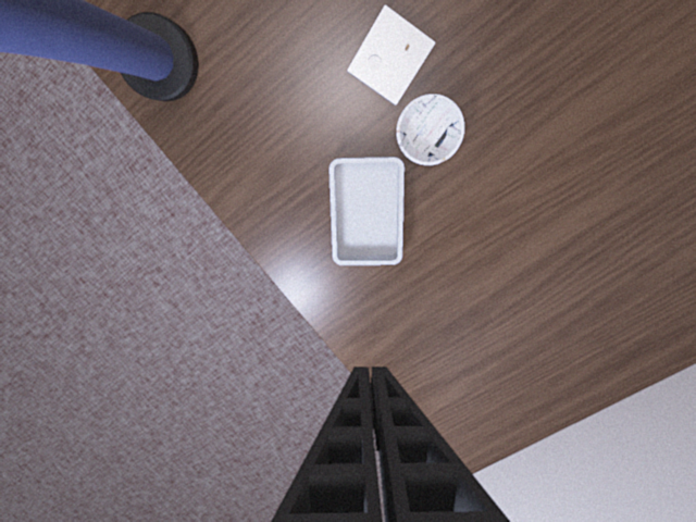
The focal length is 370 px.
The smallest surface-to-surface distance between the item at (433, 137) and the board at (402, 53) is 0.017m.
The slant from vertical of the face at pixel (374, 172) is 90 degrees.
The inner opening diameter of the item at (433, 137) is 0.070m.
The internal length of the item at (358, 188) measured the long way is 0.122m.
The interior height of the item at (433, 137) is 0.022m.
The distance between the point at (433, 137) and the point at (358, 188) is 0.109m.
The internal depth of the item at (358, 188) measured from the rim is 0.024m.
